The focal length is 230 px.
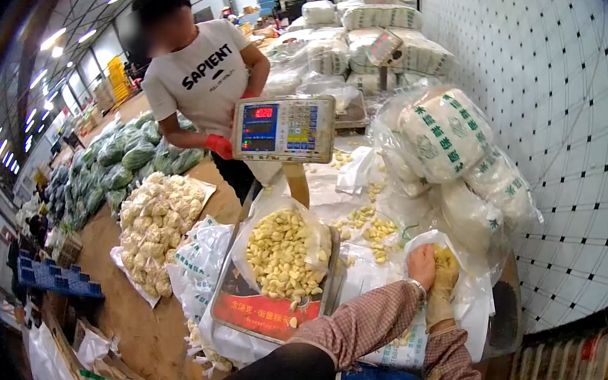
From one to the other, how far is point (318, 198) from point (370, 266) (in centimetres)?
29.8

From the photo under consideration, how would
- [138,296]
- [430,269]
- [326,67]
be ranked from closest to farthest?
[430,269] < [326,67] < [138,296]

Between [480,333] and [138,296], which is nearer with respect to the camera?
[480,333]

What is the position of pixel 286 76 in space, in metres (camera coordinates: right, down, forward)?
(-0.113, -0.667, 1.228)

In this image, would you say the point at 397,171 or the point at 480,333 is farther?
the point at 397,171

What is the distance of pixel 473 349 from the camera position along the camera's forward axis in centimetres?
36.3

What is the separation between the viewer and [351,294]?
55.7 cm

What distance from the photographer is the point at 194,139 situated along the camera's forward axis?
0.723 meters

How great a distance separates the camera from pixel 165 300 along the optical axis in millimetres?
1366

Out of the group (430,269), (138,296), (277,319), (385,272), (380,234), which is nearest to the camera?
(430,269)

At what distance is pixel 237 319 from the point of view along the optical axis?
0.490 metres

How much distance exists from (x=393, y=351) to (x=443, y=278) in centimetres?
25.0

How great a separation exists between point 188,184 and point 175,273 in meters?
1.214

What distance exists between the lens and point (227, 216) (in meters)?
1.857

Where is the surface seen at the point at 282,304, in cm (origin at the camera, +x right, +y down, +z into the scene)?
(-5.7, 27.1, 49.5)

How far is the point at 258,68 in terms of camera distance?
0.785 metres

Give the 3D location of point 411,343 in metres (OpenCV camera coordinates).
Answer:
(0.271, 0.397, 0.441)

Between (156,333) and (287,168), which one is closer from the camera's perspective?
(287,168)

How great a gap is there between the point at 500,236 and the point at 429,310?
319 millimetres

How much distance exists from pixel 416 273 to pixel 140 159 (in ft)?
8.719

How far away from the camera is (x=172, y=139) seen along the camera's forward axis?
75.7 centimetres

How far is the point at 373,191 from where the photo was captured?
0.775 m

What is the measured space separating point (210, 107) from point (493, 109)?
4.477ft
